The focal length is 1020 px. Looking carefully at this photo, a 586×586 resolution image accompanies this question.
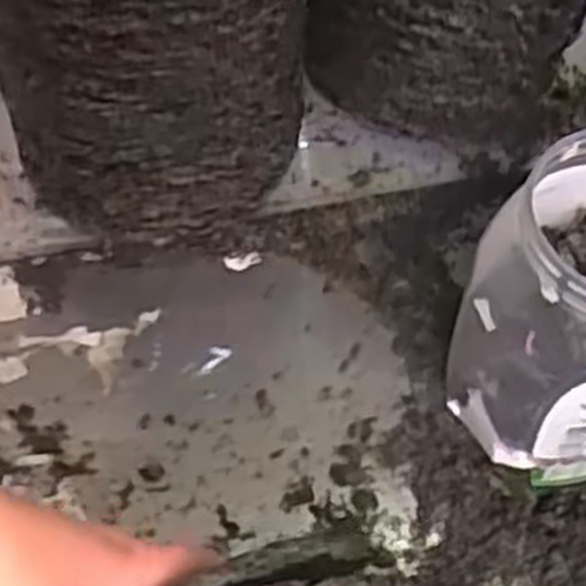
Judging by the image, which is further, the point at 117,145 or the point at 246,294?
the point at 246,294

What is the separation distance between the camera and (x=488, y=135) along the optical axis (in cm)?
75.2

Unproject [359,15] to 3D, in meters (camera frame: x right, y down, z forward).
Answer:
(0.045, -0.188, 0.678)

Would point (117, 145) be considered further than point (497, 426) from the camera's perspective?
Yes

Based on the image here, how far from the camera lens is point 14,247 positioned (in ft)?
2.356

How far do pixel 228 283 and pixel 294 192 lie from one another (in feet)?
0.274

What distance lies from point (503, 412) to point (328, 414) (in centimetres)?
13.5

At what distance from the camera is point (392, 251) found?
72.1 cm

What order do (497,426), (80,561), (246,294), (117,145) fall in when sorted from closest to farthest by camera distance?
(80,561) < (497,426) < (117,145) < (246,294)

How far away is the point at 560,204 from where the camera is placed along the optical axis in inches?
22.31

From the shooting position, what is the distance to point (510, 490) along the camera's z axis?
618mm

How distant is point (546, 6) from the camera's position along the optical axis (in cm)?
63.0

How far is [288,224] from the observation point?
73.5 centimetres

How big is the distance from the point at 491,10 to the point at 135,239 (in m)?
0.286

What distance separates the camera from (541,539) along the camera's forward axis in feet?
1.984

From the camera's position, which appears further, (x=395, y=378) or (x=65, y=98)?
(x=395, y=378)

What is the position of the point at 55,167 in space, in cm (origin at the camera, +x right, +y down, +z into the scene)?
(-15.5, -8.2, 66.8)

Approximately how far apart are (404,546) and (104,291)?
0.265m

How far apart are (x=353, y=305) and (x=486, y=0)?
222 millimetres

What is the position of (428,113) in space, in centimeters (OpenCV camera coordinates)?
(9.7, -12.8, 71.6)

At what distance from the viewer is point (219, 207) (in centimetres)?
69.9

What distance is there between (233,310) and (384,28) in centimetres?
21.7

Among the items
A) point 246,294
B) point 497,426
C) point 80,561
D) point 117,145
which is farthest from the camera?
point 246,294
